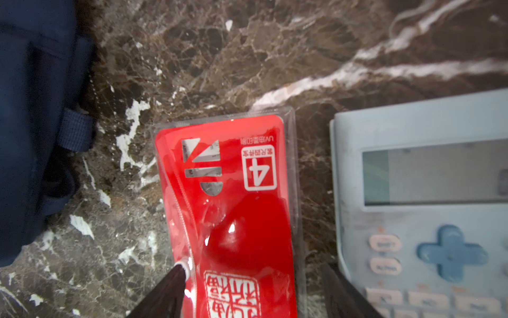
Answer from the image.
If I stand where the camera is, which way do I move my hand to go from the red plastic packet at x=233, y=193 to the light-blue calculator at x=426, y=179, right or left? right
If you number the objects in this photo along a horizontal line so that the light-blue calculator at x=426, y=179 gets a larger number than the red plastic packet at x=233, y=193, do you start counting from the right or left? left
